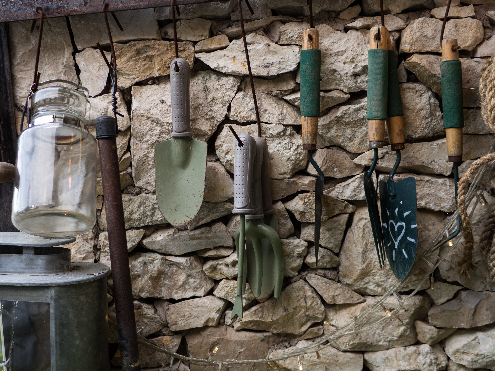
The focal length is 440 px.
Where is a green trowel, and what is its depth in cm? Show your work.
Position in the image: (179, 156)
Edges: (179, 227), (181, 58)
Size in the image = √((181 − 179)² + (227 − 58)²) = 169 px
True size ≈ 22.2 cm
Depth = focal length × true size ÷ size in the image = 440 × 22.2 ÷ 169 = 57.8 cm
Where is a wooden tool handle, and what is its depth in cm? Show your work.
Position in the image: (452, 131)
Edges: (448, 38), (455, 161)
Size in the image = √((455 − 448)² + (161 − 38)²) = 123 px
True size ≈ 14.8 cm
Depth = focal length × true size ÷ size in the image = 440 × 14.8 ÷ 123 = 52.9 cm
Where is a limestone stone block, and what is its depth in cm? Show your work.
Position in the image: (160, 116)
Edges: (130, 151), (236, 76)
Size in the image = √((236 − 130)² + (151 − 76)²) = 130 px
True size ≈ 17.6 cm
Depth = focal length × true size ÷ size in the image = 440 × 17.6 ÷ 130 = 59.6 cm
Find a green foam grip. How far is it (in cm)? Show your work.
Position in the image: (377, 84)
Edges: (376, 119), (378, 49)
Size in the image = √((378 − 376)² + (119 − 49)²) = 70 px
True size ≈ 8.4 cm
Depth = focal length × true size ÷ size in the image = 440 × 8.4 ÷ 70 = 52.8 cm
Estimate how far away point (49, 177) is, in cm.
51.6
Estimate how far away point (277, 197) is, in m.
0.599
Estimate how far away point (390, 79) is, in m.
0.544
